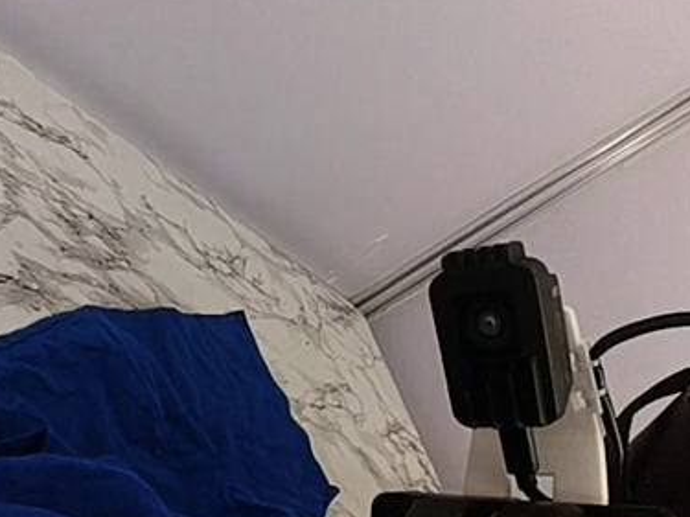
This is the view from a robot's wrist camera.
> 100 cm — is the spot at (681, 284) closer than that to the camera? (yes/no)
Yes
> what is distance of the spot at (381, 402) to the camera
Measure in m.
0.730
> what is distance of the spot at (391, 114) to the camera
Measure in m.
0.677
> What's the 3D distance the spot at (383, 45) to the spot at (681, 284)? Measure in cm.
49.4
